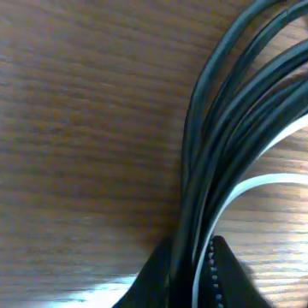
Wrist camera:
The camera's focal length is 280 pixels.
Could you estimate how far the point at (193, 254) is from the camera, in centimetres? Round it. 8 cm
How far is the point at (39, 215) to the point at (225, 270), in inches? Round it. 2 in
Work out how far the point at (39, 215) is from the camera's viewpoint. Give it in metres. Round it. 0.09 m
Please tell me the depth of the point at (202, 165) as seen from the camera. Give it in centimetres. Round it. 9 cm
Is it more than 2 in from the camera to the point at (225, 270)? yep
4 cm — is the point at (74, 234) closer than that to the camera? nope
